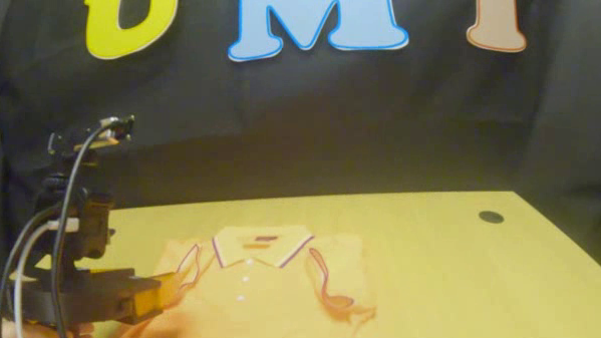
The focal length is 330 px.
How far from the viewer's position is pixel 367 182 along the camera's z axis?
68.9 cm

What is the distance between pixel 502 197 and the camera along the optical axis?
0.643 metres

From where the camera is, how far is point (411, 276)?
16.05 inches

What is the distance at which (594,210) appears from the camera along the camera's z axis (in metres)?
0.544

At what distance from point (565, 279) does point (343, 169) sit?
495mm

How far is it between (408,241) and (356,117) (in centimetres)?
29.7

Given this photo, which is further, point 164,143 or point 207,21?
point 164,143

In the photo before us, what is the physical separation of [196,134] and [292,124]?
20.7 centimetres

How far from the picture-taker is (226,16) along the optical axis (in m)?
0.579

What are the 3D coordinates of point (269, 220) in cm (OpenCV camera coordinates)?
(-6.1, 11.1, 61.4)

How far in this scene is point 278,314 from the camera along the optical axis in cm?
35.4

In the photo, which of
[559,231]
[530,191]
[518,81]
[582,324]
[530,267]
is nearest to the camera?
[582,324]

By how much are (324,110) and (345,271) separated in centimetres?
37.2

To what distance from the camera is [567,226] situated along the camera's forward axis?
588mm

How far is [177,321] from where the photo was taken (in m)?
0.347

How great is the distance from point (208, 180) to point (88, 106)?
0.389m

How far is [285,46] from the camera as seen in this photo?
59.2cm

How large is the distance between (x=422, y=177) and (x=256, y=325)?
51.0cm

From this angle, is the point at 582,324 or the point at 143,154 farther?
the point at 143,154

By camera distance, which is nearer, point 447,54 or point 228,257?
point 228,257

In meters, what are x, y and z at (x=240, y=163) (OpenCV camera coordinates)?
(-0.129, -0.016, 0.686)

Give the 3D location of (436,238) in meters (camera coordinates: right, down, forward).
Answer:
(0.234, 0.127, 0.501)

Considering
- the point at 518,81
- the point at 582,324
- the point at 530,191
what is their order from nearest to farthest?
the point at 582,324 → the point at 518,81 → the point at 530,191
